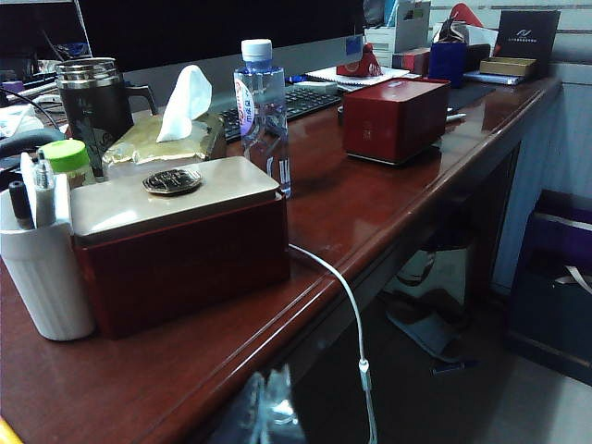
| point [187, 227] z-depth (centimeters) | 31.0 |
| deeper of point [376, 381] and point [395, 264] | point [376, 381] |
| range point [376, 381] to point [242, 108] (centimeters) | 99.4 |
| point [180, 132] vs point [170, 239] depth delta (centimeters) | 13.5 |
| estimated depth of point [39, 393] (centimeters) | 27.6 |
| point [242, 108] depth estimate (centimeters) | 46.6 |
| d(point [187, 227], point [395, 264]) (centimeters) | 24.7 |
